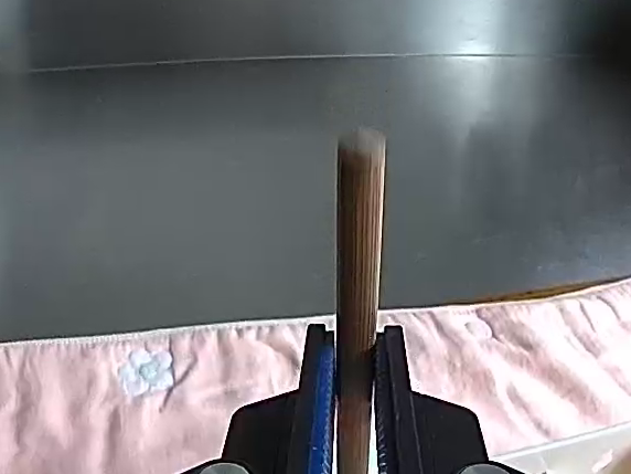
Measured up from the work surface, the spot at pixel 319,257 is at 0.0cm.
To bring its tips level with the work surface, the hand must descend 26.3cm.
